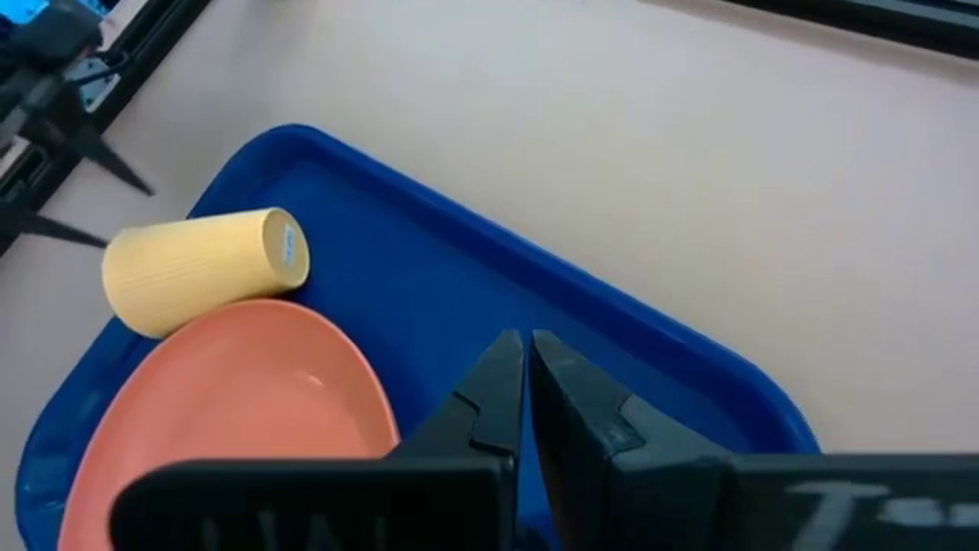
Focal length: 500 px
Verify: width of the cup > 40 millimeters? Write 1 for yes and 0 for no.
1

